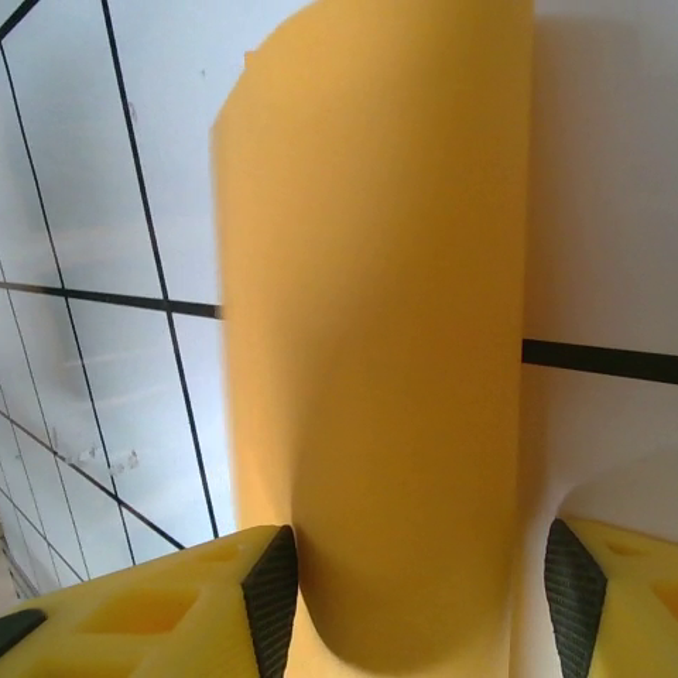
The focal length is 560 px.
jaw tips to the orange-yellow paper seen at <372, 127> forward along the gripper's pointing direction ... 1.4 cm
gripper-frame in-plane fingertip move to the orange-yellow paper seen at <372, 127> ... left 0.7 cm, up 6.5 cm
